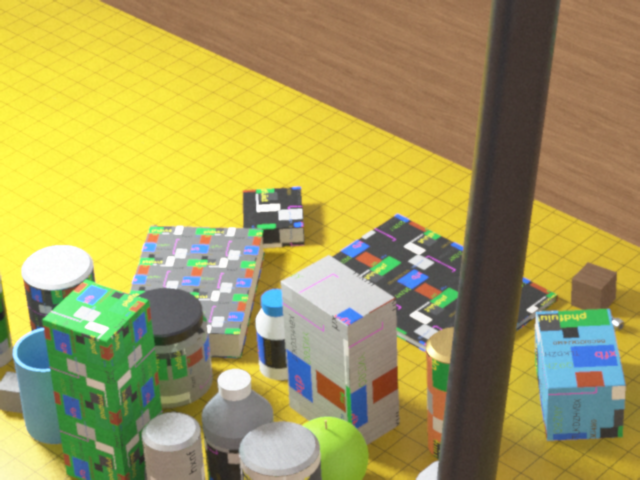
Guess how far the book near (207, 276) is from the lens.
a. 1.32 metres
b. 2.25 metres
-> b
Using depth, how far is the book near (207, 276) from the box near (103, 380)?
a. 0.54 metres
b. 0.88 metres
c. 1.42 metres
d. 0.33 metres
-> d
Looking at this photo, what's the depth of the block near (593, 287)?
a. 3.09 metres
b. 1.56 metres
c. 2.20 metres
-> c
